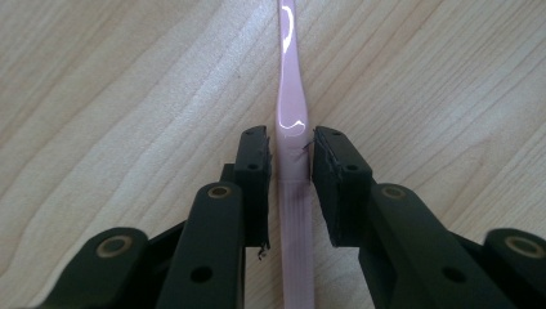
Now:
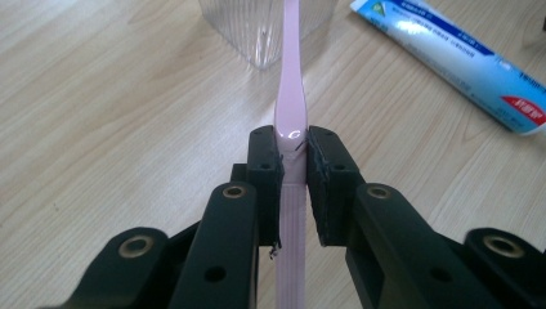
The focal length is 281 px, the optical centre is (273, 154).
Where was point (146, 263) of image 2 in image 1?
on the gripper
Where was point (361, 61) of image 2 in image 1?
out of view
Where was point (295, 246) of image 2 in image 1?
moved
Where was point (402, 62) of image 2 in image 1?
out of view
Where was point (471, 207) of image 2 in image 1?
out of view
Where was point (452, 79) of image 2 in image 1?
out of view
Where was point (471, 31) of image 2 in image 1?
out of view
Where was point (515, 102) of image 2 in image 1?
out of view
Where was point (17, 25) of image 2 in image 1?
out of view
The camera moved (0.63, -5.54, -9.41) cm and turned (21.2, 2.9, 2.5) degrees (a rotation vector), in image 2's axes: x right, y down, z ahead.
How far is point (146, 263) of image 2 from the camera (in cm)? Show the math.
Same point in image 1: it moves with the camera, so can't triangulate
Depth ≈ 5.6 cm
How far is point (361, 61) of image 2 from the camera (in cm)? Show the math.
Same point in image 1: out of view, so can't triangulate
Depth ≈ 25.5 cm
